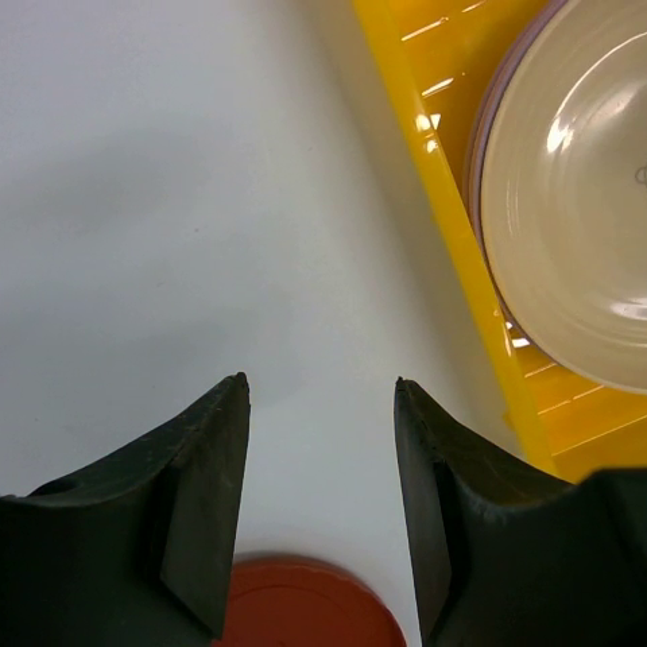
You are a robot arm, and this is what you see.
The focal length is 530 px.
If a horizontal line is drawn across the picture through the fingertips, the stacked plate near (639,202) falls above it.
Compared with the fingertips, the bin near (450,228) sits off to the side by 0.050m to the right.
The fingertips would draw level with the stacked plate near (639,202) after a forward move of 0.133m.
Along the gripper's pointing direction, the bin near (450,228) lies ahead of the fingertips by 0.092m.
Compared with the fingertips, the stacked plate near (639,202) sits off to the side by 0.154m to the right.
